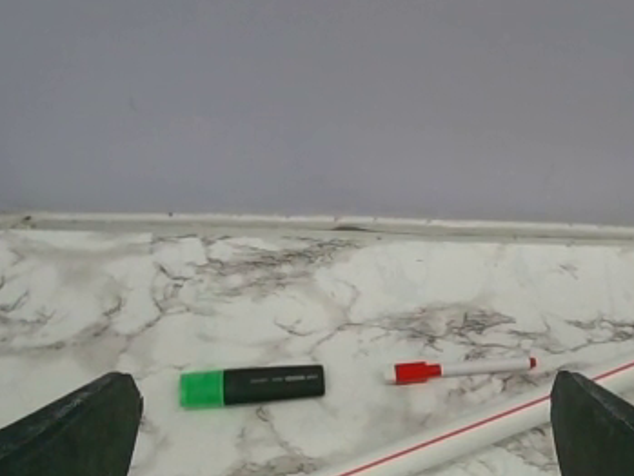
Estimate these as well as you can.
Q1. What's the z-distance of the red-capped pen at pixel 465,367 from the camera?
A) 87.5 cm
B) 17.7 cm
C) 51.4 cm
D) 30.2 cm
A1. C) 51.4 cm

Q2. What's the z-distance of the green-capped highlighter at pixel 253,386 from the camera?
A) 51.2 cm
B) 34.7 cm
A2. A) 51.2 cm

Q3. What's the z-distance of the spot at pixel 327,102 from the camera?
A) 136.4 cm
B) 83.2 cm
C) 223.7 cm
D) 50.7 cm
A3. D) 50.7 cm

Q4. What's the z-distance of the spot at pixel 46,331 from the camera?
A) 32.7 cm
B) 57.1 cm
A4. B) 57.1 cm

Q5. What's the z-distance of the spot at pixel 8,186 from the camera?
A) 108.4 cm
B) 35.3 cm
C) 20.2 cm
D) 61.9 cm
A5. D) 61.9 cm

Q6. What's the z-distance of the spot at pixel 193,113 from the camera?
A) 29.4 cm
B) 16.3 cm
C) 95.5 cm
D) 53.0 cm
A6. D) 53.0 cm

